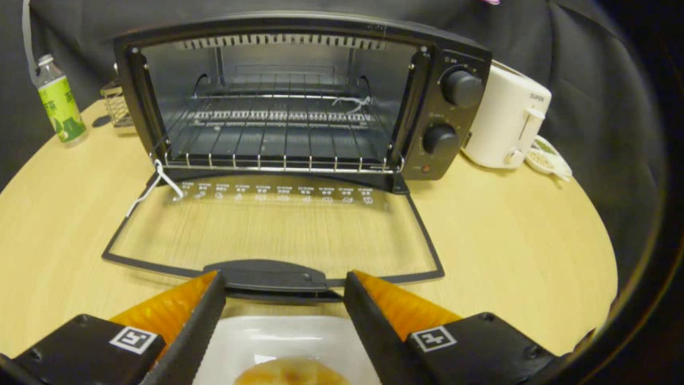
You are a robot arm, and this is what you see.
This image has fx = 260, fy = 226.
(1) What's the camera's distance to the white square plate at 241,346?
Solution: 141 mm
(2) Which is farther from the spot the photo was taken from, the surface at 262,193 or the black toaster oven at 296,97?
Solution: The black toaster oven at 296,97
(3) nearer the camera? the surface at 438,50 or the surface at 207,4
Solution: The surface at 438,50
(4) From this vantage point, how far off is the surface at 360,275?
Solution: 142 mm
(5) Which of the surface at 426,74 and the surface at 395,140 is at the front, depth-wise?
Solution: The surface at 426,74
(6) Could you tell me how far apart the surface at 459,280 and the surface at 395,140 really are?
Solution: 167 mm
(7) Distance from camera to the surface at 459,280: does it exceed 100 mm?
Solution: Yes
